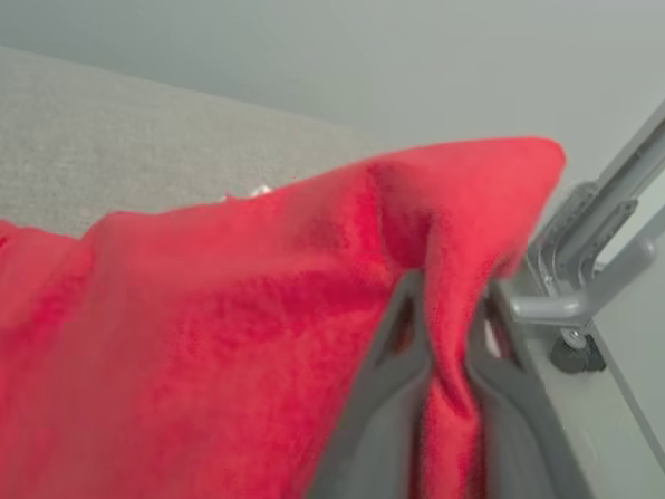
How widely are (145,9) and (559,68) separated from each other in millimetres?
486

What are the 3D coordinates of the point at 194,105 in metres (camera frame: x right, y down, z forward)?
(-0.087, -0.094, 0.381)

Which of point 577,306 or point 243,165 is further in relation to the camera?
point 577,306

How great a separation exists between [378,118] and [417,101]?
5.5cm

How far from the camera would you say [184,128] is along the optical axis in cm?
35.4

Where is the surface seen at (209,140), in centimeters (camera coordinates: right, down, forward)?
(-7.2, -6.7, 35.4)

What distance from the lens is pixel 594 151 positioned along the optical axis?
780 mm

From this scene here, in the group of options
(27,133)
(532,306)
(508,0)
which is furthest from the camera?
(532,306)

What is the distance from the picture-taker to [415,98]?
69.3cm

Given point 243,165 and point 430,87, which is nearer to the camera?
point 243,165

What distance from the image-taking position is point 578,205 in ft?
2.74

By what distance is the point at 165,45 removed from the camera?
627mm

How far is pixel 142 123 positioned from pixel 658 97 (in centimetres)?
71.2

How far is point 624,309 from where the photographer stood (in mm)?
743

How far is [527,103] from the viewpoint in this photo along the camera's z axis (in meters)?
0.71

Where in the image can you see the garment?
(134, 415)

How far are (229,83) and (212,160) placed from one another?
354 millimetres

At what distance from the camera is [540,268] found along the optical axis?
0.87 m
